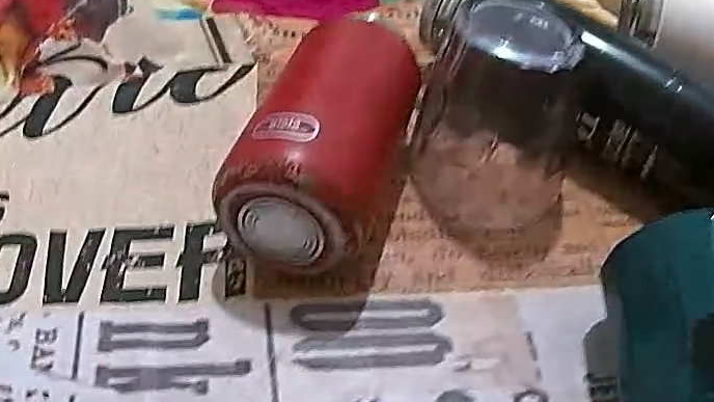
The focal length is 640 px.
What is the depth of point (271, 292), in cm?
24.7
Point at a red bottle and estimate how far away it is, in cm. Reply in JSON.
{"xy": [300, 185], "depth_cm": 20.7}
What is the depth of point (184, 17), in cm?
56.3
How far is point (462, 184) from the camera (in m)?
0.259
